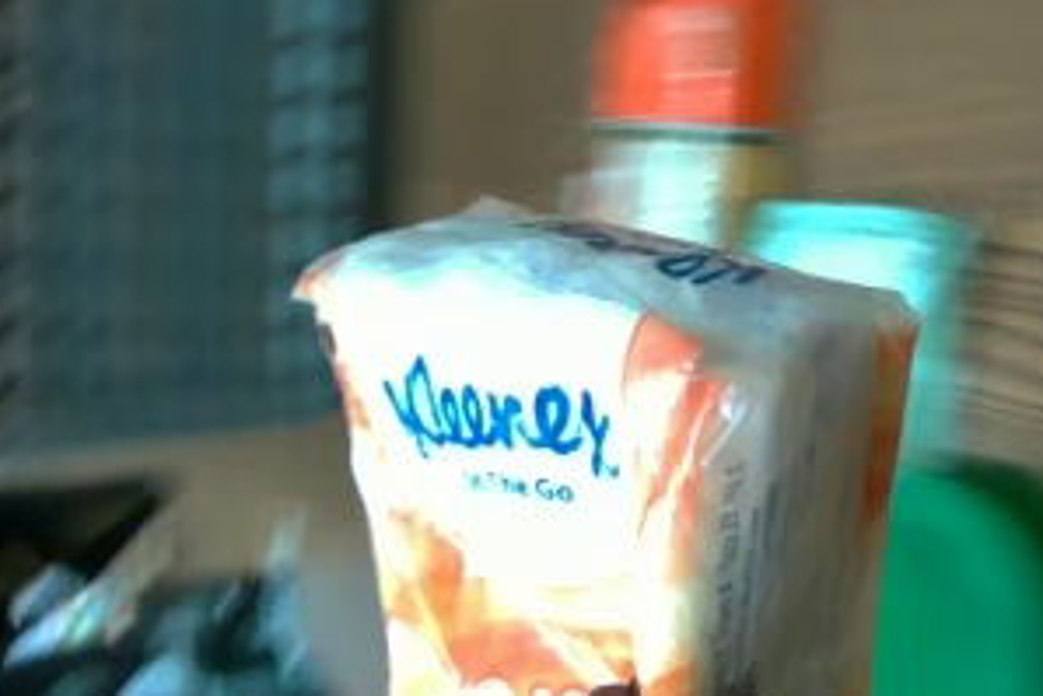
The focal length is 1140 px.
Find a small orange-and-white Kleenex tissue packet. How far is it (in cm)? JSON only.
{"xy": [628, 393], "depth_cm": 8.7}
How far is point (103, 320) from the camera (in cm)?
64.9
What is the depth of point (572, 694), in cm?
9.9
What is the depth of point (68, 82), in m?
0.63
